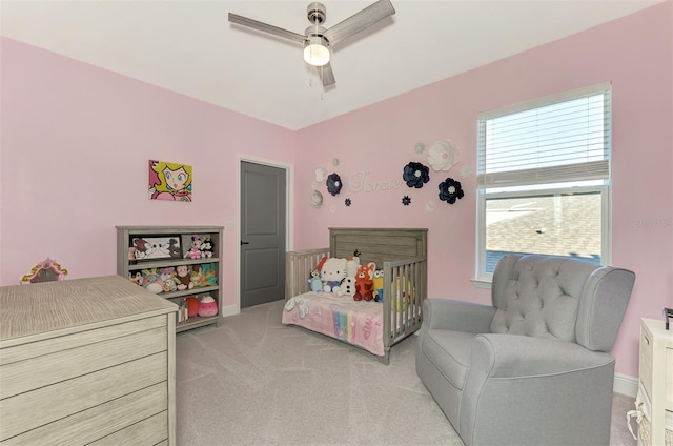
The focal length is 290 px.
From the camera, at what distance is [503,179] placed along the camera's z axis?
2.62 meters

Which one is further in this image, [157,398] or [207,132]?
[207,132]

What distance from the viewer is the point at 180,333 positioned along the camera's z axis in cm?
306

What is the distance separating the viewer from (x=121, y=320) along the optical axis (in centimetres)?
99

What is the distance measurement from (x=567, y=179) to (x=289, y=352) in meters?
2.72

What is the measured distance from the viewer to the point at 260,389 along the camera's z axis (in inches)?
80.4

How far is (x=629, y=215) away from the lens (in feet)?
6.67

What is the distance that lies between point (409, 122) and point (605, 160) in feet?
5.61

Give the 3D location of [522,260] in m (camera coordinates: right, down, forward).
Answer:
(1.31, 0.26, 2.05)

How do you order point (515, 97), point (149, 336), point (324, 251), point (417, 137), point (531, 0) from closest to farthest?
point (149, 336) < point (531, 0) < point (515, 97) < point (417, 137) < point (324, 251)

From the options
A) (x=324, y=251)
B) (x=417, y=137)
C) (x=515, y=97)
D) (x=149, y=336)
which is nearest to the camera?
(x=149, y=336)

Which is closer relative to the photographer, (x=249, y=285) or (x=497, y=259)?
(x=497, y=259)

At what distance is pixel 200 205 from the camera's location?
3.46m

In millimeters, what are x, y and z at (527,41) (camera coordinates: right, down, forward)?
(1551, -1474, 2365)

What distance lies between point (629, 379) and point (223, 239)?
12.8 feet

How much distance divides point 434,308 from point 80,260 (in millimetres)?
3084

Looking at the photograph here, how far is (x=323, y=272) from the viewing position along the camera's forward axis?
346 centimetres

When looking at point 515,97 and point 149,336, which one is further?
point 515,97

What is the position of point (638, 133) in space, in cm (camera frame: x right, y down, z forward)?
(208, -62, 200)

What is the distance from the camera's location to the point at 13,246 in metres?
2.35

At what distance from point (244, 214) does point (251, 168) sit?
2.08 feet

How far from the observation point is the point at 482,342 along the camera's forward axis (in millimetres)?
1426

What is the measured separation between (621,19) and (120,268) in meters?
4.52
